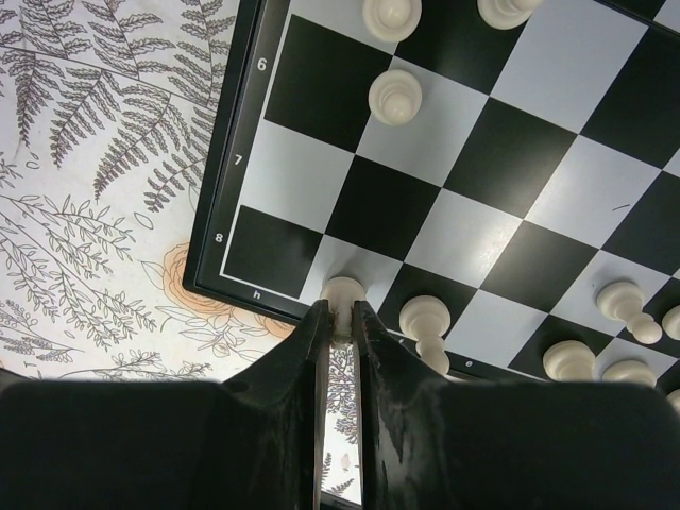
Input: If this picture were rotated 90 degrees counterclockwise, which of the white pawn @ (395, 95) or the cream-white pawn @ (504, 15) would be further left?
(A) the white pawn
(B) the cream-white pawn
Output: (B) the cream-white pawn
Input: In the unaltered camera image, is the cream-white pawn @ (504, 15) to the left or right of the gripper?
(A) left
(B) right
Output: (B) right
Input: If a crop box centered on the cream-white pawn @ (504, 15) were slid until it was centered on the white pawn @ (395, 95), would it slide left or right?
(A) left
(B) right
Output: (A) left
Input: In standard image coordinates, is the x value of the small chequered black-bordered board @ (525, 193) less than half the image width?
(A) yes
(B) no
Output: (B) no
